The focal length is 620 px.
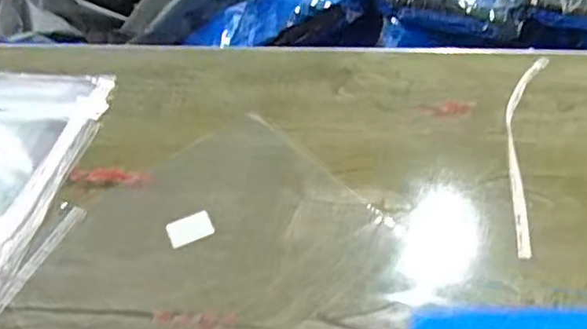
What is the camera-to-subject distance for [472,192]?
572mm

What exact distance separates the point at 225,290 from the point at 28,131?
0.33 metres

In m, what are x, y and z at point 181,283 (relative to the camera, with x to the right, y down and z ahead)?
(-0.096, 0.103, 0.537)

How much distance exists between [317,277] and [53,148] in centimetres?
33.4

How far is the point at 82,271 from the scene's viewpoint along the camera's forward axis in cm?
55.8

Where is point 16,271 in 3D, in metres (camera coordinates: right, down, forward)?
(-0.246, 0.095, 0.561)

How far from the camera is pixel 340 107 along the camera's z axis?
692mm

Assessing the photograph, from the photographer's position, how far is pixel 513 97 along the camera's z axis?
65.3cm

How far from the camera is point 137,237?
0.58m

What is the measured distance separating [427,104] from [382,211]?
0.16 metres

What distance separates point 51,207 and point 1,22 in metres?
0.95

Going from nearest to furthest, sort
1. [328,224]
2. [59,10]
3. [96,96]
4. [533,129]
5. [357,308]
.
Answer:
[357,308] → [328,224] → [533,129] → [96,96] → [59,10]

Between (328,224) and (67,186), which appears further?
(67,186)

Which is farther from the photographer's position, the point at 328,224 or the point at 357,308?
the point at 328,224

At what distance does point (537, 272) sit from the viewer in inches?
20.02

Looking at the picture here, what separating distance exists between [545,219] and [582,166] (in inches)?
3.05

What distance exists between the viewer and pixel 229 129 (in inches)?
26.47

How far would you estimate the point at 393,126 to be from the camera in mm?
657

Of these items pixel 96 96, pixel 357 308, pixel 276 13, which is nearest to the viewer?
pixel 357 308

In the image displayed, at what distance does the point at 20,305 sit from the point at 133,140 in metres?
0.21

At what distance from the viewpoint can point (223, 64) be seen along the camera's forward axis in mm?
734

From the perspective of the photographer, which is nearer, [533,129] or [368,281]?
[368,281]

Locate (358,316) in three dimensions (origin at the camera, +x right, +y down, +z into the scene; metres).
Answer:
(0.052, 0.122, 0.498)
